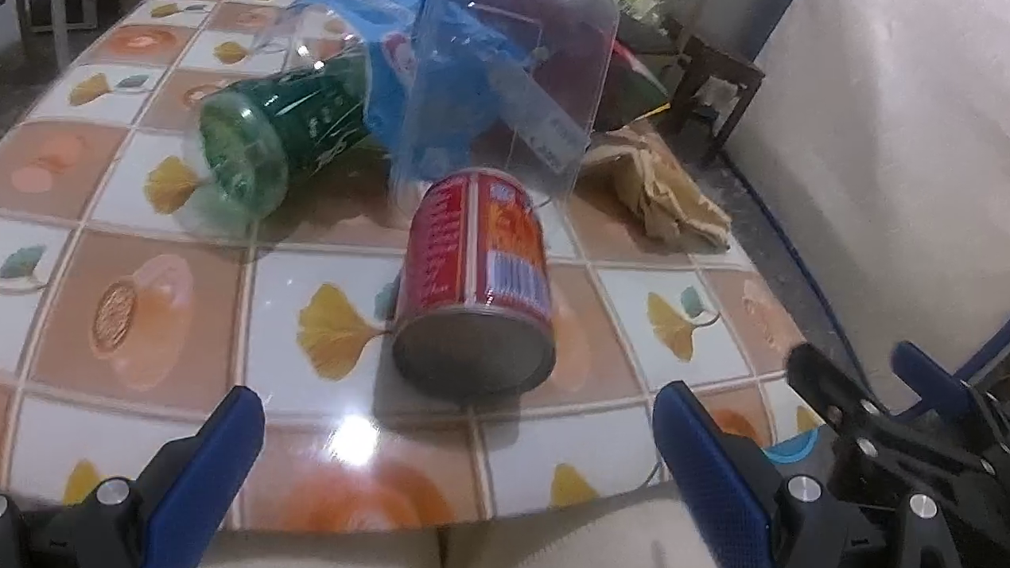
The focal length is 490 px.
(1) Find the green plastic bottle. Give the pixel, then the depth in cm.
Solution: (283, 132), 21.8 cm
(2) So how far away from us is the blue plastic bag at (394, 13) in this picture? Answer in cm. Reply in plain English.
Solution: Roughly 22.9 cm from the viewpoint.
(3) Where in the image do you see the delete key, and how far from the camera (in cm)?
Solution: I don't see the delete key anywhere in the frame.
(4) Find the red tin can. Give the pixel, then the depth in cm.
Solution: (478, 283), 17.3 cm
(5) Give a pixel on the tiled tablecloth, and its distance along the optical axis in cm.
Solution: (140, 299), 19.1 cm
